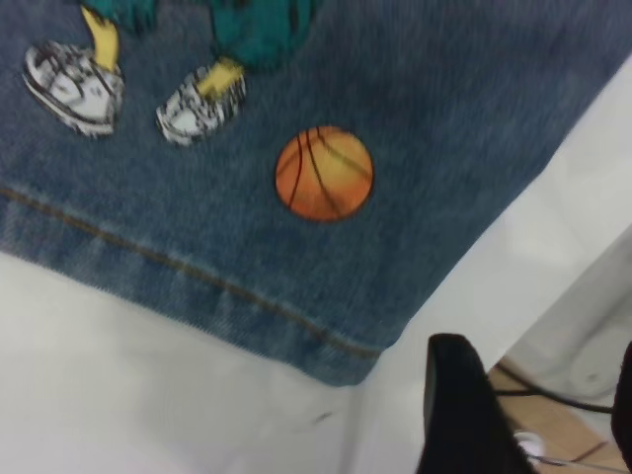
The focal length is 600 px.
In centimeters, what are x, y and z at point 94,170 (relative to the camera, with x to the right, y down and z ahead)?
(-5.9, -1.9, 15.9)

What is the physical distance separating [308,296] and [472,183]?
0.06m

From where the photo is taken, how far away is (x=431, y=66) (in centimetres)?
16.2

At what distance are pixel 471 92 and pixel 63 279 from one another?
12.3 centimetres

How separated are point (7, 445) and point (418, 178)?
0.476 ft

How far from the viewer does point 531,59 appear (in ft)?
0.56

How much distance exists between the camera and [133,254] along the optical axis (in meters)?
0.17

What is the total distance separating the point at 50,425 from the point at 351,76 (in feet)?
0.44

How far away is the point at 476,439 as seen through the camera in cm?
8.6

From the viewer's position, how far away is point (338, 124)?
0.537 feet

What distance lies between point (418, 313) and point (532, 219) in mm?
45

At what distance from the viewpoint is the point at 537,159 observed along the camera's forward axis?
0.17 meters

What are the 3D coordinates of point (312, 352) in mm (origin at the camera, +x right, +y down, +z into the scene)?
(-3, 32, 181)

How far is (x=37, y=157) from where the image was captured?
0.16 meters

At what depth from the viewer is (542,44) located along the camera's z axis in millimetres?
171

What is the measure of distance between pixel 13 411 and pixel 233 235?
0.08 meters

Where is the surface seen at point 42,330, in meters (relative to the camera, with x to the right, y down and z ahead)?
(-0.079, 0.024, 0.172)

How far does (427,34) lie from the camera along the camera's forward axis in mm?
160
